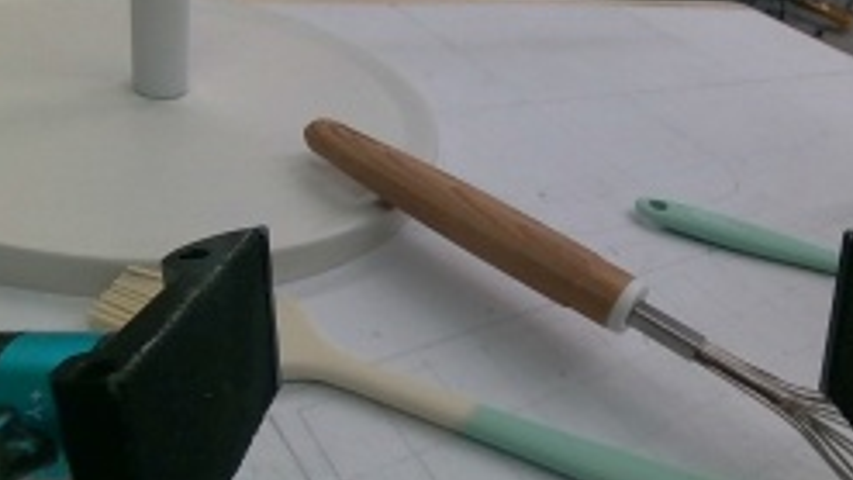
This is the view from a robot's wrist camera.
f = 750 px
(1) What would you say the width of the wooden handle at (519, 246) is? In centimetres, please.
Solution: approximately 1.6 centimetres
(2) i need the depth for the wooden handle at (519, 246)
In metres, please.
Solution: approximately 0.213 metres
